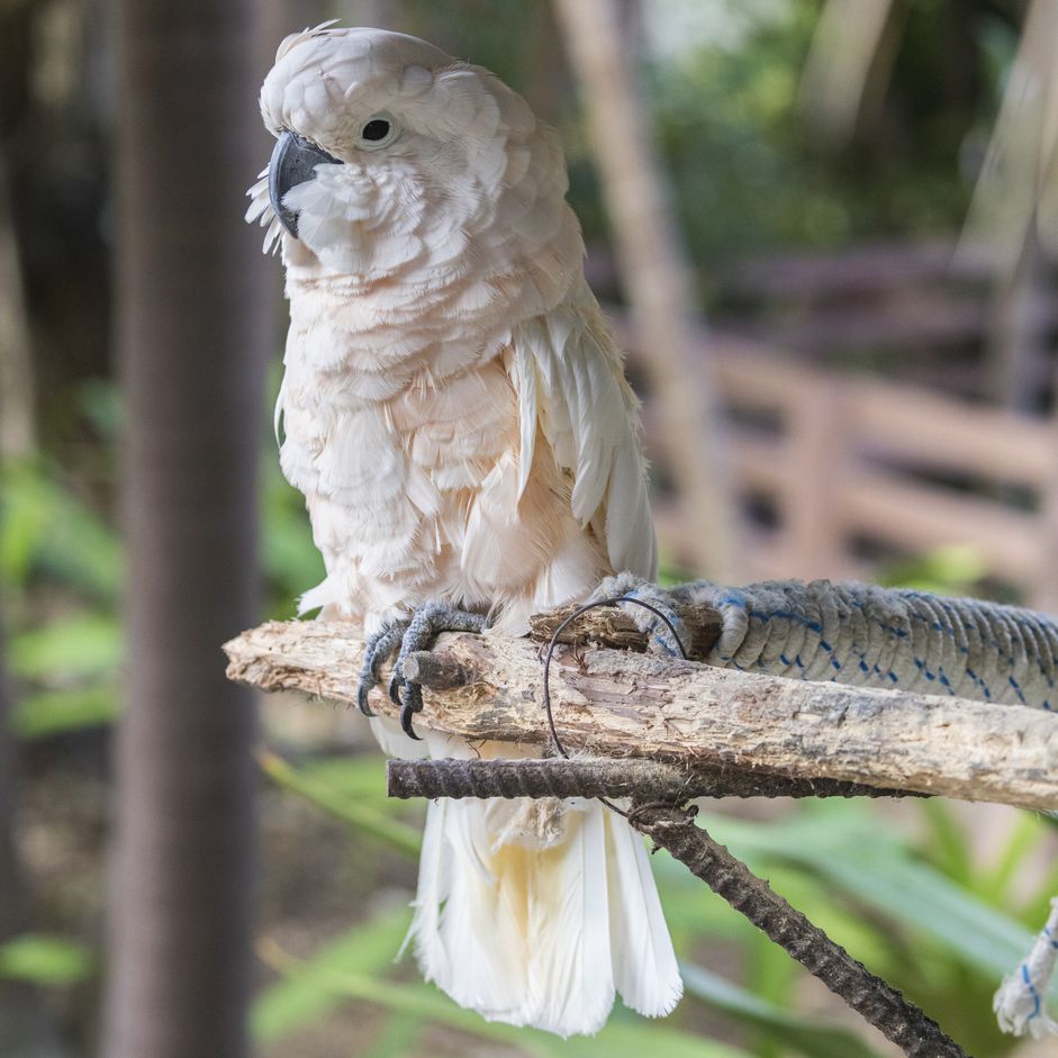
distance from camera to the white cockatoo? A rough figure will do.

819 mm.

How much is the distance from the surface at (1048, 762) to the white cockatoo @ (463, 478)? A rough figure will do.

310 mm.

How long would a straight line from the surface at (608, 563) to the surface at (319, 285) be? A rough figure will do.

185 mm.

Give me the range from the camera to the surface at (1048, 762). A rough figure will do.

614 mm.

What's the depth of the surface at (319, 285) in this frame? A rough figure will do.

792 mm.

Estimate how far from the lens the surface at (608, 563) is. A rough figure will do.

834 mm.

